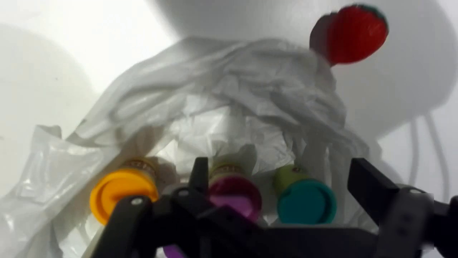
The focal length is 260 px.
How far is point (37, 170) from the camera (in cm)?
17.2
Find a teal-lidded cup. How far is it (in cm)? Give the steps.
Location: (307, 202)
Edge pixels: (276, 194), (334, 194)
Size in pixels = 334 − 276 = 58 px
Actual size ≈ 4.8 cm
Distance from the camera = focal length × actual size ÷ size in pixels = 260 × 4.8 ÷ 58 = 21.5 cm
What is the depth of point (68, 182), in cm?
16.9
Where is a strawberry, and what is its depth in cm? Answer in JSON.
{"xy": [358, 28], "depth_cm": 20.7}
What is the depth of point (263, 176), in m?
0.271
